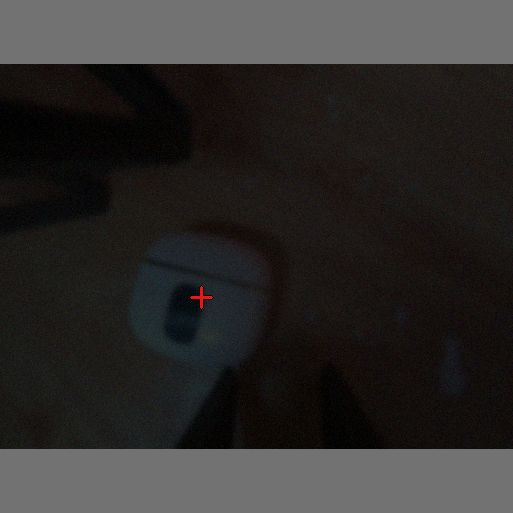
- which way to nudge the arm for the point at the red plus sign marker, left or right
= left
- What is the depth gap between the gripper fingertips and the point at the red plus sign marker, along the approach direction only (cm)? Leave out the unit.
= 0.9
